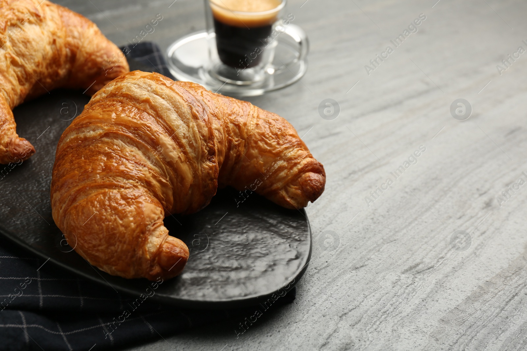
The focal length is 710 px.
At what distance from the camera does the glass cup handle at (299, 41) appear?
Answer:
56 centimetres.
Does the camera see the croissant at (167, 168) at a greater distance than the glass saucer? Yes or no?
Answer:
No.
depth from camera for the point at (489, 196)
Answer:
46 centimetres.
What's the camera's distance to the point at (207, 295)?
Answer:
37 centimetres.
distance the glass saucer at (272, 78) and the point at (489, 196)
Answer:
18 centimetres.
